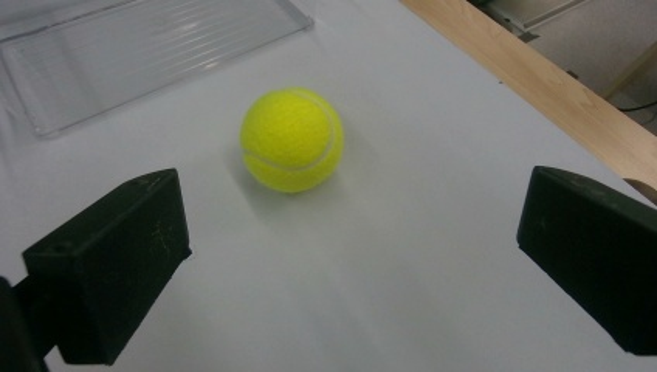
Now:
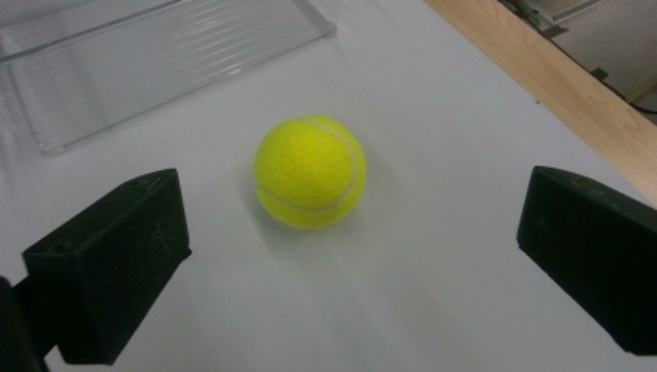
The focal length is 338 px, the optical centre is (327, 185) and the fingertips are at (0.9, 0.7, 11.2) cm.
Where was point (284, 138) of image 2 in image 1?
[267, 105]
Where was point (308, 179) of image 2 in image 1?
[289, 139]
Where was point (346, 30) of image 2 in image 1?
[324, 23]
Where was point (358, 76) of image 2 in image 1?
[336, 64]
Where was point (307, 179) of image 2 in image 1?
[288, 138]
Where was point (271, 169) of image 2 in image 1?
[256, 132]
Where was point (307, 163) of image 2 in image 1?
[288, 124]
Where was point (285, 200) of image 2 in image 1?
[270, 161]
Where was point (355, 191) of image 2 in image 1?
[333, 153]
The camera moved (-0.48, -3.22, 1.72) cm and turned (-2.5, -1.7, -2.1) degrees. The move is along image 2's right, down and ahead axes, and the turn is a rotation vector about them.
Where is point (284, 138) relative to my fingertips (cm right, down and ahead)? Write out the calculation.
In image 1: (267, 105)
Lens distortion: small
With the camera's turn undone = (267, 105) rotated by (2.5, 1.7, 2.1) degrees = (280, 88)
Parallax in y = 88 − 138 = -50 px
Pixels from centre = 88 − 185 = -97 px
Depth = (focal length × move down − pixels from centre × move ahead) ÷ parallax = (338 × (-3.22) − (-97) × 1.72) ÷ (-50) = (-1088.36 − (-166.84)) ÷ (-50) = -921.52 ÷ (-50) = 18.4 cm
Right of the camera = (x − centre x) × depth ÷ focal length = (284 − 327) × 18.4 ÷ 338 = -2.3 cm
Down from the camera = (y − centre y) × depth ÷ focal length = (138 − 185) × 18.4 ÷ 338 = -2.6 cm
From the fingertips = (right, down, depth) − fingertips = (-2.3, -2.6, 18.4) − (0.9, 0.7, 11.2) = (-3.2, -3.3, 7.2) cm
Between the fingers? no
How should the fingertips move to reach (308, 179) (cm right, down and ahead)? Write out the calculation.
In image 1: (289, 139)
Lens distortion: small
With the camera's turn undone = (289, 139) rotated by (2.5, 1.7, 2.1) degrees = (301, 123)
Parallax in y = 123 − 179 = -56 px
Pixels from centre = 123 − 185 = -62 px
Depth = (focal length × move down − pixels from centre × move ahead) ÷ parallax = (338 × (-3.22) − (-62) × 1.72) ÷ (-56) = (-1088.36 − (-106.64)) ÷ (-56) = -981.72 ÷ (-56) = 17.5 cm
Right of the camera = (x − centre x) × depth ÷ focal length = (308 − 327) × 17.5 ÷ 338 = -1.0 cm
Down from the camera = (y − centre y) × depth ÷ focal length = (179 − 185) × 17.5 ÷ 338 = -0.3 cm
From the fingertips = (right, down, depth) − fingertips = (-1.0, -0.3, 17.5) − (0.9, 0.7, 11.2) = (-1.9, -1.0, 6.3) cm
Between the fingers? no
